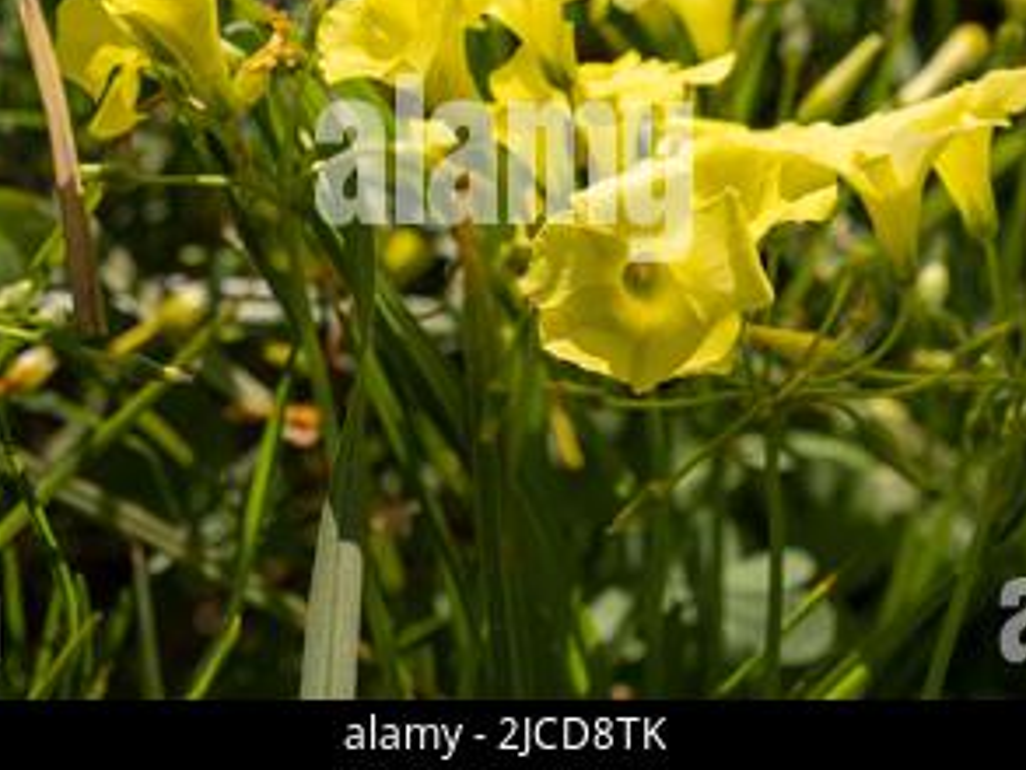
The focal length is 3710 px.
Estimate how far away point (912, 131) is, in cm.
49.1
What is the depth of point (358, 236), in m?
0.50
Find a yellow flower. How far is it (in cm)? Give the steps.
Position in the image: (670, 257)
Edges: (551, 351), (796, 155)
Apparent size = √((796 − 551)² + (351 − 155)²) = 314 px
Real size ≈ 4.0 cm
Depth = focal length × real size ÷ apparent size = 3710 × 4.0 ÷ 314 = 47.3 cm
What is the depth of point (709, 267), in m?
0.47
